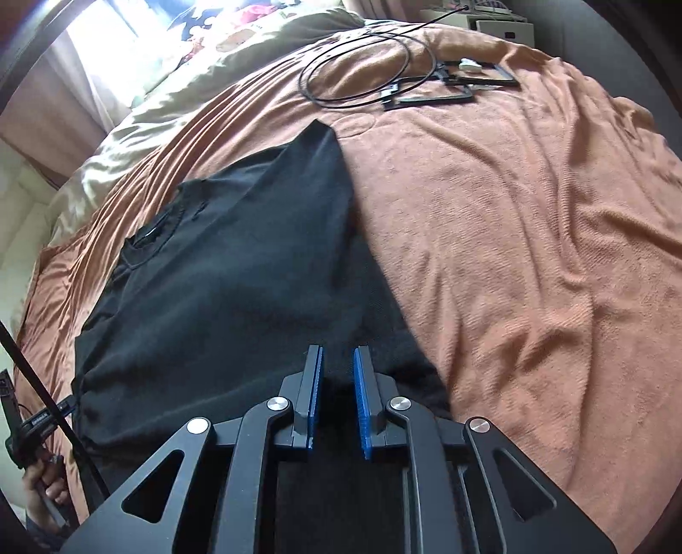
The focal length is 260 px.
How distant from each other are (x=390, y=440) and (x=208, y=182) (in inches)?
12.05

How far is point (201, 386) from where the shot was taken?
0.17m

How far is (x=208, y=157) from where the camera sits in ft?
0.99

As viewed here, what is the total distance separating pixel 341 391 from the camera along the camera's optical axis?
0.13 meters

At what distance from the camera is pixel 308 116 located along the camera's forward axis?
283 mm

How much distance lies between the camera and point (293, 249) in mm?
189

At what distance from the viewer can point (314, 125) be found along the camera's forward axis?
9.96 inches

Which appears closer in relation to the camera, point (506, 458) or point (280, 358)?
point (506, 458)

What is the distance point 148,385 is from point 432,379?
22.9cm

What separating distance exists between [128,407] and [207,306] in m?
0.14

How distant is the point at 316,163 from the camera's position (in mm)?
228

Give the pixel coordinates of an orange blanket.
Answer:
[532,255]

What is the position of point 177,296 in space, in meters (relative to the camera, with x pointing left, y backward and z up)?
(0.143, -0.208, -0.008)

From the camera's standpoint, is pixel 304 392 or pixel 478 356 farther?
pixel 478 356

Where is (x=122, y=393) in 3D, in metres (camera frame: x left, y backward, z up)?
(0.215, -0.188, -0.106)

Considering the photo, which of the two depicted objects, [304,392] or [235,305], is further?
[235,305]

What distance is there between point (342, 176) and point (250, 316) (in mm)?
133

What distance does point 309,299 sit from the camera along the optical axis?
6.63 inches
